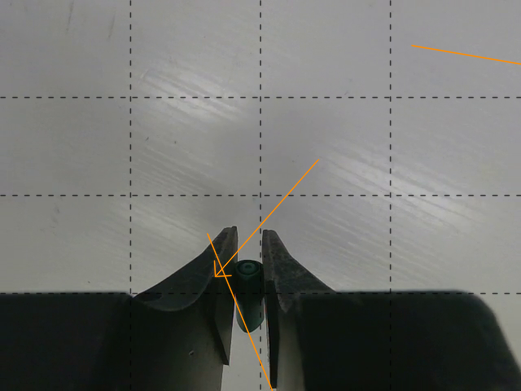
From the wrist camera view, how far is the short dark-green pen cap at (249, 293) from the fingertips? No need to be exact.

Approx. 3 cm.

